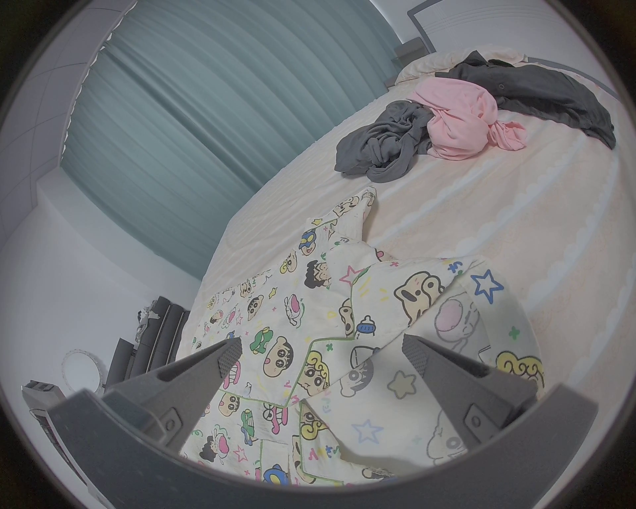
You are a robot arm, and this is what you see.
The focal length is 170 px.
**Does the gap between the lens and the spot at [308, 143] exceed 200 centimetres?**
No.

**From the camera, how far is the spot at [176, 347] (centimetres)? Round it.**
137 centimetres.

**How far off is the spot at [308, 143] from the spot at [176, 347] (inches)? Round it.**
94 inches.

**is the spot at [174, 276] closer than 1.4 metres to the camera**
No.

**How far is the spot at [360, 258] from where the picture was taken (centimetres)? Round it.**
18 centimetres.

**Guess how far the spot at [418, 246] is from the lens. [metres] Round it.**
0.17 metres.

